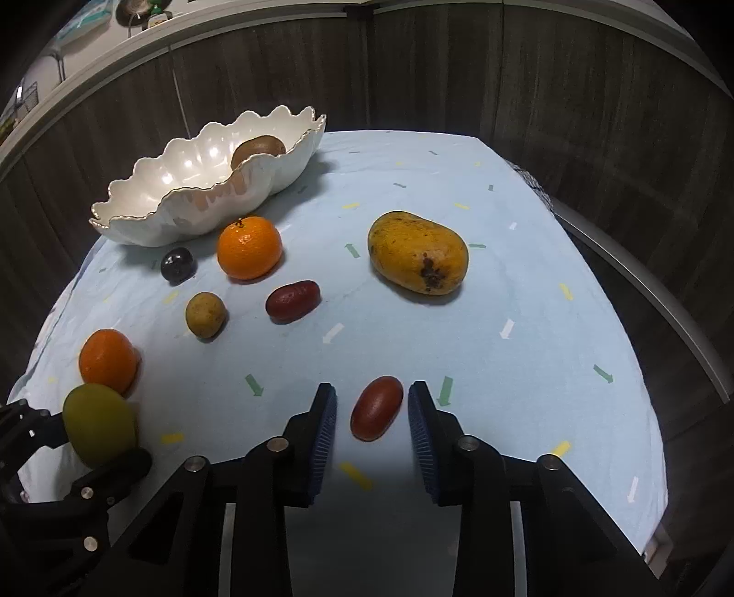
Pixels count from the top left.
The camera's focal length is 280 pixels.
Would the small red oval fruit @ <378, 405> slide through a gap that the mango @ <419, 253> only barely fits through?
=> Yes.
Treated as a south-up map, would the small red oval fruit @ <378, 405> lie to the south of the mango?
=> No.
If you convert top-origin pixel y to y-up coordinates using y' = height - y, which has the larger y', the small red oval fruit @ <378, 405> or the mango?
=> The mango.
